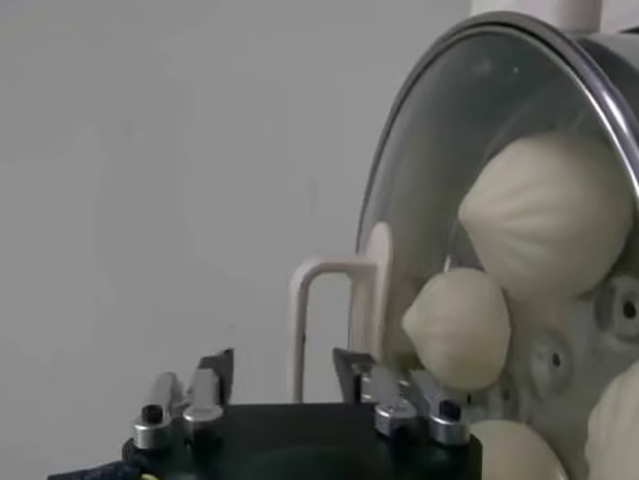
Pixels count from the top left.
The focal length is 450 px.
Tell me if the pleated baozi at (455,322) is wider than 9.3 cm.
nope
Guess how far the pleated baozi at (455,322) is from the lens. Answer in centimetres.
26.7
